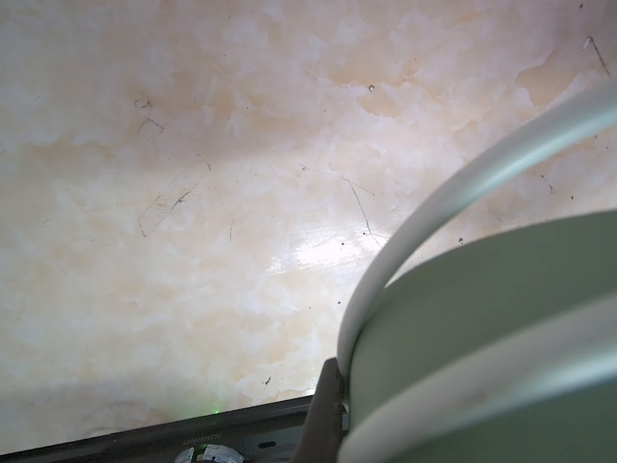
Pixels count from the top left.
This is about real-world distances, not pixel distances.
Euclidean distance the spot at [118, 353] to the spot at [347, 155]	23.5 cm
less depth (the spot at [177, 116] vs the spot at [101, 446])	the spot at [177, 116]
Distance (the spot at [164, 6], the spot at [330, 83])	10.2 cm
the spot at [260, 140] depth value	18.8 cm
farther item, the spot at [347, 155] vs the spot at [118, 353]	the spot at [118, 353]
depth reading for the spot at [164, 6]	16.6 cm
